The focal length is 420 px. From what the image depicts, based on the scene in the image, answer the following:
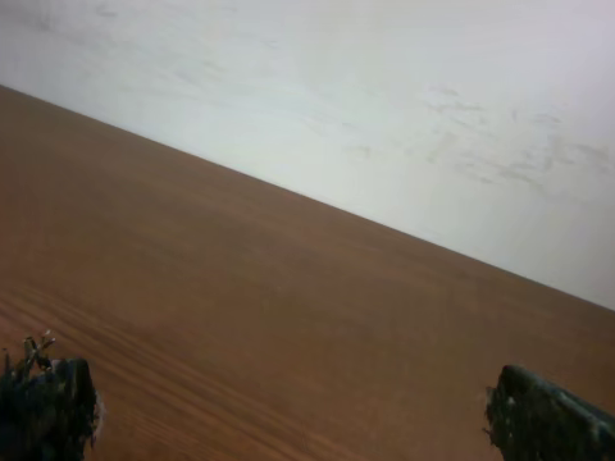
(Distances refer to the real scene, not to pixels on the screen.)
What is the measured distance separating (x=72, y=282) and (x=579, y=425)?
380 mm

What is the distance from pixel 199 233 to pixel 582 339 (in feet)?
1.549

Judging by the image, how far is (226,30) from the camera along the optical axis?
594 mm

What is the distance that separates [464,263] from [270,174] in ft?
1.049

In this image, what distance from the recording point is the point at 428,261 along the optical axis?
22.56 inches

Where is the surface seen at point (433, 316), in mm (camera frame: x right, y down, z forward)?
(138, 95, 459)

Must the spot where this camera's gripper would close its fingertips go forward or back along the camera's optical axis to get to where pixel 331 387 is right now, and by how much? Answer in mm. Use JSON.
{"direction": "forward", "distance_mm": 236}

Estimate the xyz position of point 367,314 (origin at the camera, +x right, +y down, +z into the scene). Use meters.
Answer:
(0.061, 0.086, 0.431)

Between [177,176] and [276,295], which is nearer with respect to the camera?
[276,295]

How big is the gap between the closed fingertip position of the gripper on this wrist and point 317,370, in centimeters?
26.2

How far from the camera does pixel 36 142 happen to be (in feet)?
1.872

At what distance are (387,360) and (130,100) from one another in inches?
22.95

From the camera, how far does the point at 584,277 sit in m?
0.588

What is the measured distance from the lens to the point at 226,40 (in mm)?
599

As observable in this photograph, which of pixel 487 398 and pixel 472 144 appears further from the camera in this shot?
pixel 472 144

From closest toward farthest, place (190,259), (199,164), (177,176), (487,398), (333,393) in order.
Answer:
(333,393) → (487,398) → (190,259) → (177,176) → (199,164)

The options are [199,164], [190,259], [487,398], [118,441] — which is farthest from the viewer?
[199,164]

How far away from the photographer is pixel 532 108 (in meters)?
0.524

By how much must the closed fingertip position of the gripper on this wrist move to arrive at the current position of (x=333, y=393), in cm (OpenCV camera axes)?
(2.3, 9.4, 23.2)

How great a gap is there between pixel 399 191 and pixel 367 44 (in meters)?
0.207

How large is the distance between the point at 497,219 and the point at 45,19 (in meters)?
0.779

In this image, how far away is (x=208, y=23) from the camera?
1.957 feet

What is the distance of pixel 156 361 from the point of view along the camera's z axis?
0.307 metres

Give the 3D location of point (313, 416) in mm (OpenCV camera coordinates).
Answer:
(4, 136, 302)

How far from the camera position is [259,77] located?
1.990 feet

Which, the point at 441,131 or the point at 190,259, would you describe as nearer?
the point at 190,259

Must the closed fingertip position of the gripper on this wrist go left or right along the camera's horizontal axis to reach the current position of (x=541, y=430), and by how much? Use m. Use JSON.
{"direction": "right", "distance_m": 0.047}
